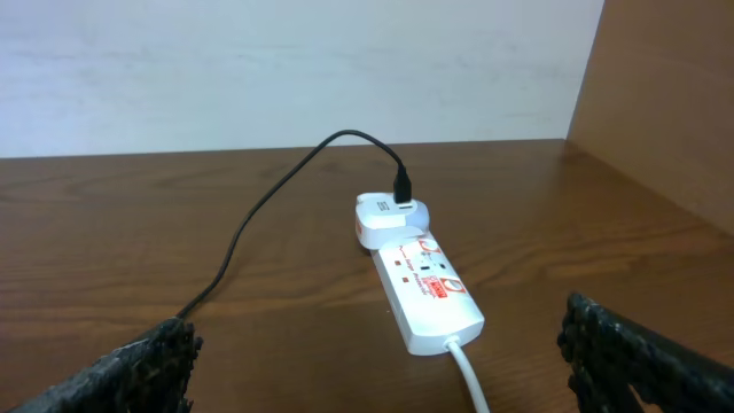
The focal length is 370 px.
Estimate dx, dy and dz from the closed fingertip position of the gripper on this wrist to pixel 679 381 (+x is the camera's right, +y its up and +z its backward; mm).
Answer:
(50, 7, 36)

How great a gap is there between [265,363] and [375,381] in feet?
0.27

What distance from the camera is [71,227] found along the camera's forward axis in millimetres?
404

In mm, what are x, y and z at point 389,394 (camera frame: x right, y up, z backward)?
(18, -132, -259)

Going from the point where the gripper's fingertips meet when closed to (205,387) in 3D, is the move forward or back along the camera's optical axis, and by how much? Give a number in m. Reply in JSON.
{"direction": "forward", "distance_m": 0.161}

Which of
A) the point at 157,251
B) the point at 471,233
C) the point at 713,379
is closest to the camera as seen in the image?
the point at 713,379

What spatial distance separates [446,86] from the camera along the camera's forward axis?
622 millimetres

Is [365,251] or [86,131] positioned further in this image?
[86,131]

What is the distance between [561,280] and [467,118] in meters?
0.37

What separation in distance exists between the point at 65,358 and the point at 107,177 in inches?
12.09

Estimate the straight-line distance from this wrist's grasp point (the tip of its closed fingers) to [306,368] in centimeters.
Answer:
20.2

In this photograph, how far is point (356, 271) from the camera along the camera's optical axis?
367 mm

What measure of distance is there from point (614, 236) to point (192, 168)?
0.56 metres

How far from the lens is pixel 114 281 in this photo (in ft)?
1.11

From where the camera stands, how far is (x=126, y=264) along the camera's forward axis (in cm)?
35.8

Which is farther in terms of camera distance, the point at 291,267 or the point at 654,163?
the point at 654,163

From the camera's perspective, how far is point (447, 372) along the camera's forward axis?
27.5 cm

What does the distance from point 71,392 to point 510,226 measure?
448 mm

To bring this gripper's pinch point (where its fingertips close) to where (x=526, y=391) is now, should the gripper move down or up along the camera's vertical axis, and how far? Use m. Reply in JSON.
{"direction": "down", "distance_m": 0.099}

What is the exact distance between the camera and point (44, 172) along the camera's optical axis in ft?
1.66

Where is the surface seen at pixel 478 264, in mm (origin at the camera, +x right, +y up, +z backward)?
(119, -62, -385)

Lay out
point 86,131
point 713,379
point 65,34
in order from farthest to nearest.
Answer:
point 86,131
point 65,34
point 713,379

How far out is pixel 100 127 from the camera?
1.780 feet

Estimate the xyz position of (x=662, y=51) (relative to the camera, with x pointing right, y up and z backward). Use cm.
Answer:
(42.8, 22.0, -52.8)

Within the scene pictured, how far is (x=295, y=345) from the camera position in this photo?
289 mm

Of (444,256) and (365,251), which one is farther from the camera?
(365,251)

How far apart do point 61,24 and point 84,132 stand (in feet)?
0.47
